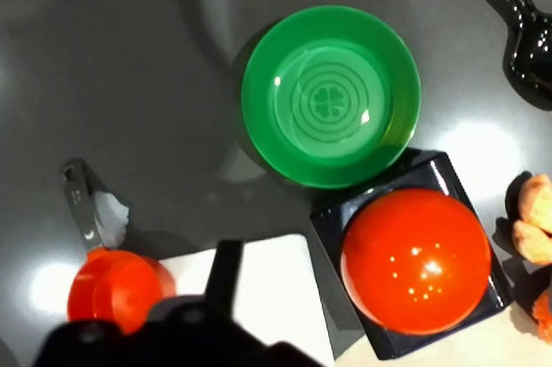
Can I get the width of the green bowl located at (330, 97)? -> 0.121 metres
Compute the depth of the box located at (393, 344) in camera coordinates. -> 0.369 metres
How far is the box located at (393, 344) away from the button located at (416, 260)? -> 0.073 metres
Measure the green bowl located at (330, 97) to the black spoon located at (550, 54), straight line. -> 0.154 metres
